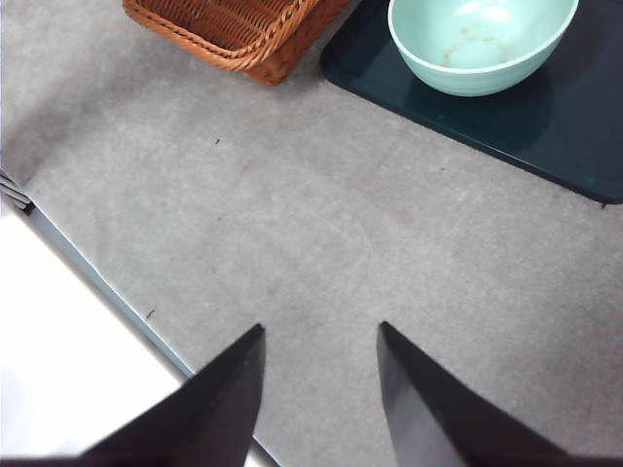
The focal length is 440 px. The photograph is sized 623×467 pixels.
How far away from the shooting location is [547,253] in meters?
0.279

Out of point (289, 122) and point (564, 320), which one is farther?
point (289, 122)

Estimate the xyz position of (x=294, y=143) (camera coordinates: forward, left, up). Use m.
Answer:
(0.368, 0.021, 0.075)

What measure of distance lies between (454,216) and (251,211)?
15.6 cm

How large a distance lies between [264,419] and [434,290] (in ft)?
0.463

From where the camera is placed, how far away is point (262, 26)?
1.374 feet

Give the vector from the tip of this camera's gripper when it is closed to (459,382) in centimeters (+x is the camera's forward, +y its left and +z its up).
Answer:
(-3.5, -2.7, 0.0)

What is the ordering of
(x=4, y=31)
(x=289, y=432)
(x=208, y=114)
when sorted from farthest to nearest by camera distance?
(x=4, y=31) > (x=208, y=114) > (x=289, y=432)

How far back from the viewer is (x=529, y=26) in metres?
0.327

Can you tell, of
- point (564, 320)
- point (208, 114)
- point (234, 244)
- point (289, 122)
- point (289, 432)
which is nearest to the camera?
point (564, 320)

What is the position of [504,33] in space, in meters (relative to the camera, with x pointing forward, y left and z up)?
(0.340, -0.143, 0.154)

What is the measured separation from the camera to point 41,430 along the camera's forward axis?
13.15 inches

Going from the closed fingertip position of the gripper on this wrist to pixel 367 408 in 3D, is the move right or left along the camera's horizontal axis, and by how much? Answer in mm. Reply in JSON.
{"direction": "right", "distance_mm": 29}

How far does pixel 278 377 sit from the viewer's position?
298 millimetres

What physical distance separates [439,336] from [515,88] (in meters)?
0.192

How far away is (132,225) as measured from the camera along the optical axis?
1.261 feet

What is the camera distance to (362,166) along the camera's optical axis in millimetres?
340

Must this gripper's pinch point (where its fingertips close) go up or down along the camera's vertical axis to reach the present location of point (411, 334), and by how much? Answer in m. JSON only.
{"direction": "down", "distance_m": 0.036}

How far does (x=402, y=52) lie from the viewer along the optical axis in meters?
0.298

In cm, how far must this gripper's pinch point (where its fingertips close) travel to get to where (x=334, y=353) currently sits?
17.8

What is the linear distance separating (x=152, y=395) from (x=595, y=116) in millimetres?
367

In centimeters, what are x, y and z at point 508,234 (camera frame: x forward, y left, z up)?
(29.0, -12.5, -0.2)

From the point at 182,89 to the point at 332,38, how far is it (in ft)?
0.505

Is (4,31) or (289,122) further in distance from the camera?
(4,31)

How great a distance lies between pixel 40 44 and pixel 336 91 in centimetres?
39.9

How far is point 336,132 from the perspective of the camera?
36.0 centimetres

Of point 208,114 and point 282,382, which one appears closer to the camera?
point 282,382
